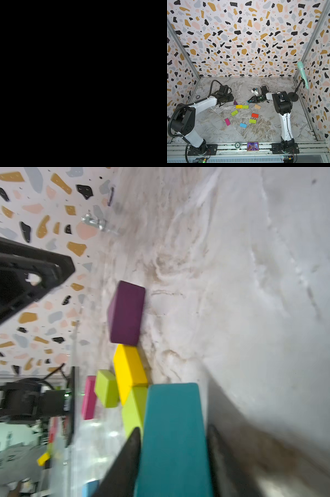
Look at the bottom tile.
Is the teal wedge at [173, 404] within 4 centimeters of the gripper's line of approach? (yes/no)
Yes
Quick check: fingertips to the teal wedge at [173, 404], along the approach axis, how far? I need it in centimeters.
About 0.6 centimeters
